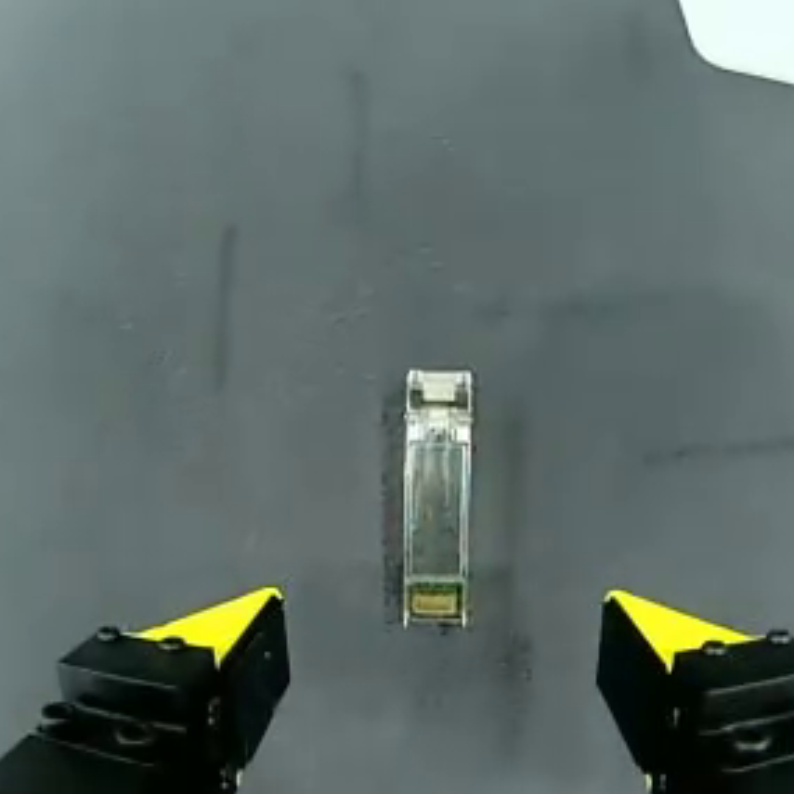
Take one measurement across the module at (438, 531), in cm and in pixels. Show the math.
Physical size ≈ 5.7 cm
Opposite edges: (438, 371), (438, 625)
Size in pixels = 625 - 371 = 254 px
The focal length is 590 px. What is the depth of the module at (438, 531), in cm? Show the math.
Distance = focal length * physical size / size in pixels = 590 * 5.7 / 254 = 13.2 cm
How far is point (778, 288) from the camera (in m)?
0.14
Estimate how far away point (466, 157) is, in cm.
14.3
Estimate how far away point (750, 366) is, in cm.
14.0
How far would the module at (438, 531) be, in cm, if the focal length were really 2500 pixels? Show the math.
Distance = focal length * physical size / size in pixels = 2500 * 5.7 / 254 = 56.1 cm
